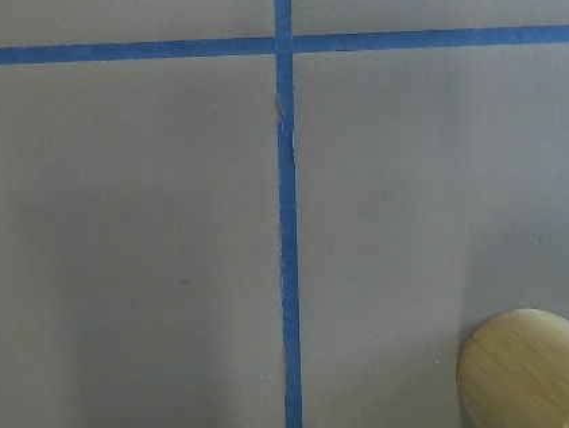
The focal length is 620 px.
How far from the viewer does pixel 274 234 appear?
0.37 meters

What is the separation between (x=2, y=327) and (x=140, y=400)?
0.09 meters

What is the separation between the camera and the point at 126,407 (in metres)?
0.37

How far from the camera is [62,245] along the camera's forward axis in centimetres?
37.1

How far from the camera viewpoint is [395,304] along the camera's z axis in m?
0.37

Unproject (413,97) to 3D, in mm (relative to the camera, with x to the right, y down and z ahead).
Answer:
(75, -68, 365)

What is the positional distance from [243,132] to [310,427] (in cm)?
17.8

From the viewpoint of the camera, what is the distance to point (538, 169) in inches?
14.37

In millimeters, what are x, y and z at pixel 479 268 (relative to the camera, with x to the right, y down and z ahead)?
(114, 31, 368)

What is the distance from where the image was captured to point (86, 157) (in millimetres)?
368

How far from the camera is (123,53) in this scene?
36.5cm

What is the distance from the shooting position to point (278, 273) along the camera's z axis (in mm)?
370

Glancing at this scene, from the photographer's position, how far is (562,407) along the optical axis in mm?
252

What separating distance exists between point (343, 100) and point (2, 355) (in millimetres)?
254

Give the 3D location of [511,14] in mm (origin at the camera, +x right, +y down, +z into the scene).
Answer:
(133, -117, 362)

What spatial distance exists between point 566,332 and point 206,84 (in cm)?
23.5

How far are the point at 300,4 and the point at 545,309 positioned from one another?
0.751ft

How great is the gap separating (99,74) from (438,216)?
0.714 feet
